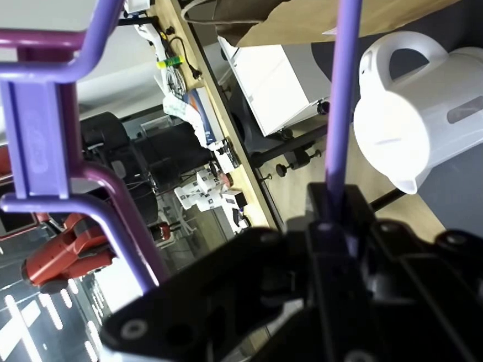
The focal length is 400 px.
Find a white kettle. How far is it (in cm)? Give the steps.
Position in the image: (425, 115)
Endpoints: (382, 37), (464, 150)
Size in the image = √((464 − 382)² + (150 − 37)²) = 140 px
Actual size ≈ 17.6 cm
Depth = focal length × actual size ÷ size in the image = 400 × 17.6 ÷ 140 = 50.3 cm
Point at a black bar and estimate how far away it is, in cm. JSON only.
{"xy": [310, 136], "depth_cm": 197.5}
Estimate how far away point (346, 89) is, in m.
0.141
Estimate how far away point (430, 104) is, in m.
0.471
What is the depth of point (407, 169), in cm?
50.4
